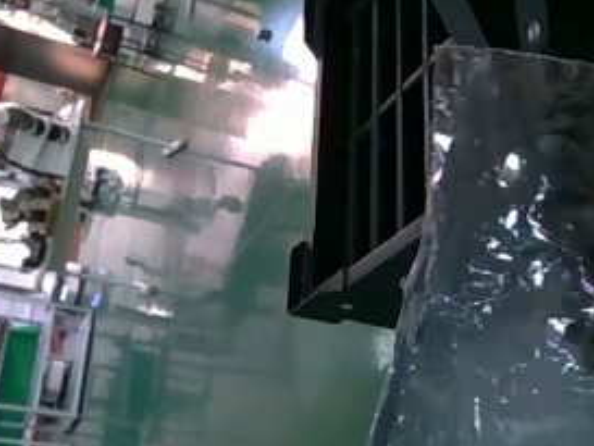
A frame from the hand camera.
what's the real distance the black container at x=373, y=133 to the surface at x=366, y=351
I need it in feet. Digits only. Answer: 6.5
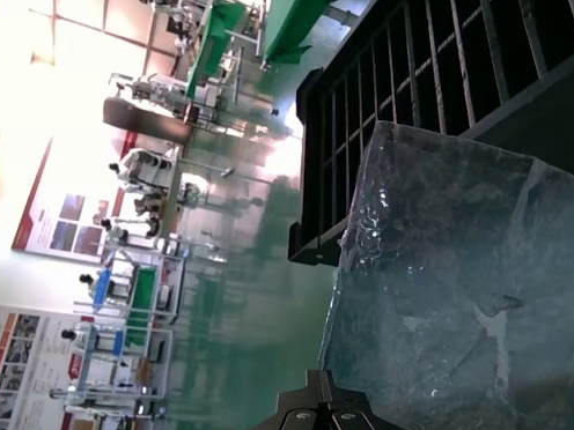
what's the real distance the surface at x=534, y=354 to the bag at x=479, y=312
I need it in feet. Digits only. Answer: 0.1
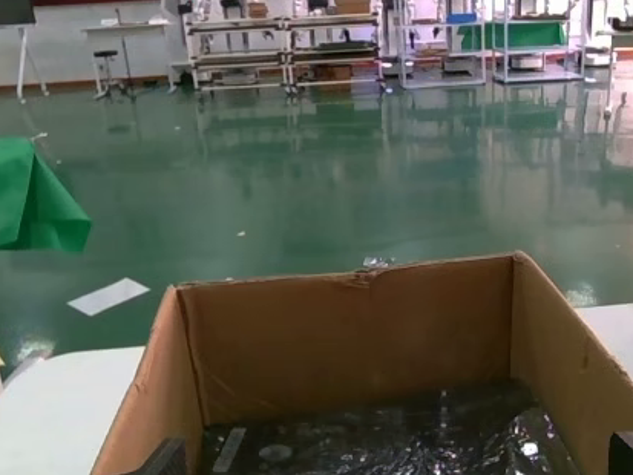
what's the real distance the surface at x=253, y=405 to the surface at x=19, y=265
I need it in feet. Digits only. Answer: 8.5
